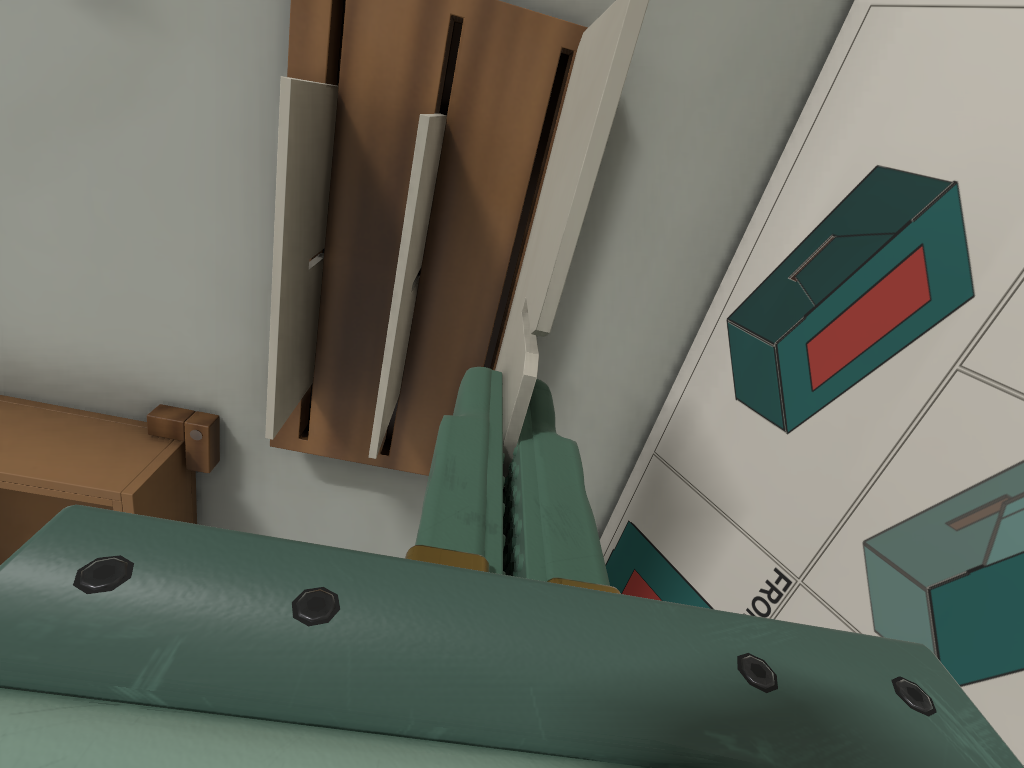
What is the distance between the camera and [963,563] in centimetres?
17.3

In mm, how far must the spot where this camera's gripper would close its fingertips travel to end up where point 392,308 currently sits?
58

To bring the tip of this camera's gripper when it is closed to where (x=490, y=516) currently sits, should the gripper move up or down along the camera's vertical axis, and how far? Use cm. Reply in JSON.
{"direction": "down", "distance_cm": 1.8}

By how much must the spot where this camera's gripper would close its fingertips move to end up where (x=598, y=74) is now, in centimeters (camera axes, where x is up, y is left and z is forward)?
(6.1, -1.9, -5.8)

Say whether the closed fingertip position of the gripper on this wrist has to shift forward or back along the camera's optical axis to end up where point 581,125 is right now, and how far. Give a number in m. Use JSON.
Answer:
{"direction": "back", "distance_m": 0.051}

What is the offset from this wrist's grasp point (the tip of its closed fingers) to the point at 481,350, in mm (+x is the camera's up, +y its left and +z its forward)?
(21, 11, 88)

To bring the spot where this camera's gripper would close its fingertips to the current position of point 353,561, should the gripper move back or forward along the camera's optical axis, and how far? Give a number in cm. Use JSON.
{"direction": "back", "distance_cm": 9.1}

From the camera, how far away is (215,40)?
0.661 ft

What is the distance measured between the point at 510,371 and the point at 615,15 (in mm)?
75

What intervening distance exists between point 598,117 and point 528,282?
1.99 inches

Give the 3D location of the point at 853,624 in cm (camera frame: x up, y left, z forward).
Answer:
(-9.1, -12.9, 20.0)

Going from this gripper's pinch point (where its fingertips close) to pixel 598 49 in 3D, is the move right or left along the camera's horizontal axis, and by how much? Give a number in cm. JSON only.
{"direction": "right", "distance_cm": 2.0}

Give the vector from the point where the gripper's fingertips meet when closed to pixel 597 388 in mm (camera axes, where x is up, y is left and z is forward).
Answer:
(3, -47, 120)

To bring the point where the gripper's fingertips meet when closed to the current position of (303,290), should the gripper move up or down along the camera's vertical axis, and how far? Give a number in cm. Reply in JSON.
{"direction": "up", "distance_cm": 4.1}

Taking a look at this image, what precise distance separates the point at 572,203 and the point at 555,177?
0.112ft

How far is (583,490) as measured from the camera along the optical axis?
107 millimetres

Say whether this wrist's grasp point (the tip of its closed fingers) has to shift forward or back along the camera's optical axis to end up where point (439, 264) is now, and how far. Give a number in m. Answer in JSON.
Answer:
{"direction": "forward", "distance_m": 0.069}

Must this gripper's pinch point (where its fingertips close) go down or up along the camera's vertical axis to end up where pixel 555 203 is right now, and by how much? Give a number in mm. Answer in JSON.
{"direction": "up", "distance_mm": 45}

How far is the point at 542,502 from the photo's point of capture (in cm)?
9.9

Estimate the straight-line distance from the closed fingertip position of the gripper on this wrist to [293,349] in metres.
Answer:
0.101
